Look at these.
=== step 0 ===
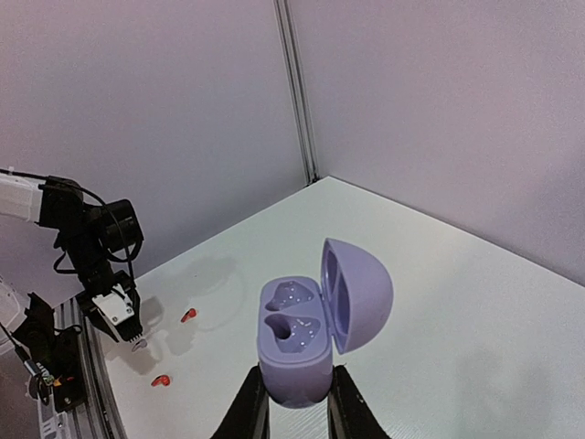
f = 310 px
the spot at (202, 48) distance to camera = 24.1 inches.
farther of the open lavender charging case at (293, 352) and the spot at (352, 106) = The spot at (352, 106).
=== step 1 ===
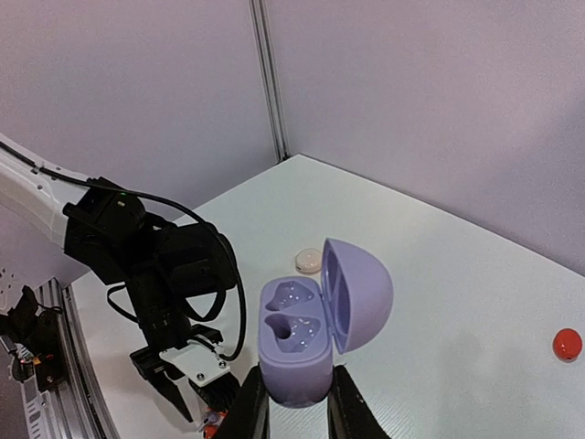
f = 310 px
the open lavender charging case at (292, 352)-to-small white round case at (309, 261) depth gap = 18.1 inches.
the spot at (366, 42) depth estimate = 21.3 inches.
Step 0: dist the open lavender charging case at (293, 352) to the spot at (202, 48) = 27.9 inches.
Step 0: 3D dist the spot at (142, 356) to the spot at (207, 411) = 6.7 inches.
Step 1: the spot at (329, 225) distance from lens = 24.3 inches.
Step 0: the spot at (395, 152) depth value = 25.5 inches.
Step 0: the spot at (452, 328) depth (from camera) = 15.8 inches.
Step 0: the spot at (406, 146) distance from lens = 24.3 inches.
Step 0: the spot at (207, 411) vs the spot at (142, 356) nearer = The spot at (207, 411).
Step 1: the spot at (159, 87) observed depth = 24.8 inches.
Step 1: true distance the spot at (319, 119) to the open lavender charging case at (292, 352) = 29.5 inches.
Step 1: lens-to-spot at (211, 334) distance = 12.9 inches.
